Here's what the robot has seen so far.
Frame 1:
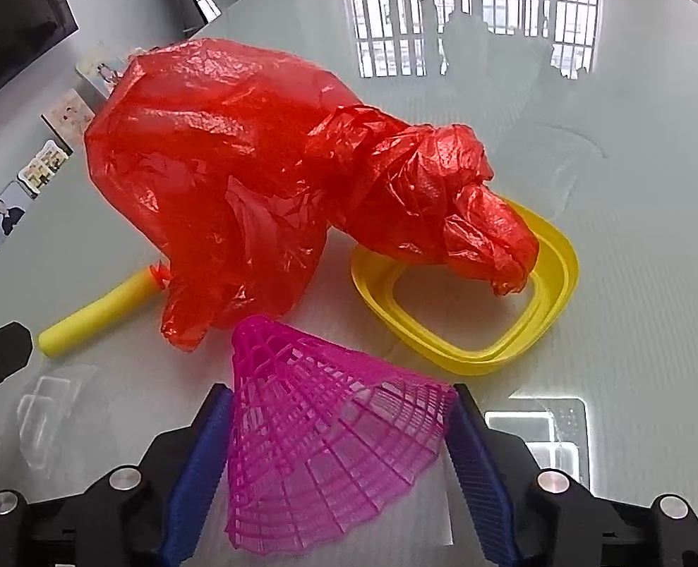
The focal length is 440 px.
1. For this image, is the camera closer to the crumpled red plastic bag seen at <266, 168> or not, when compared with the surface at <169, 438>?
no
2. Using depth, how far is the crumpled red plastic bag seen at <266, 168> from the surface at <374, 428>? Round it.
about 8 centimeters
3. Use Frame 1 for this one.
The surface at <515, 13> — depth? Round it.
about 37 centimeters
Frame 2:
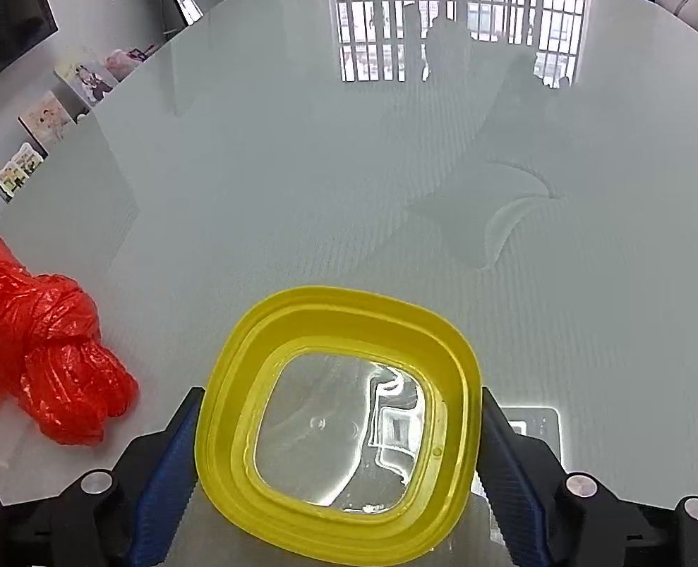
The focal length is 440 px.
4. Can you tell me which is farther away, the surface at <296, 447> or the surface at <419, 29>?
the surface at <419, 29>
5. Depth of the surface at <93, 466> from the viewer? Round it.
about 13 centimeters
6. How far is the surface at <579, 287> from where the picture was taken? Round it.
about 17 centimeters
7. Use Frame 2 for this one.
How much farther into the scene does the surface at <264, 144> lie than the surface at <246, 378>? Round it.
about 14 centimeters
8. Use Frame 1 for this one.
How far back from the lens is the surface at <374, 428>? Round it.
about 12 centimeters
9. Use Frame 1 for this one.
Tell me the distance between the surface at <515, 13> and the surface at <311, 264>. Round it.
about 40 centimeters
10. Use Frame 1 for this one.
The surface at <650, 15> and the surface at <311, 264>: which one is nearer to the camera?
the surface at <311, 264>
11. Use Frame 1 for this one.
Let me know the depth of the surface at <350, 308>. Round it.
about 16 centimeters
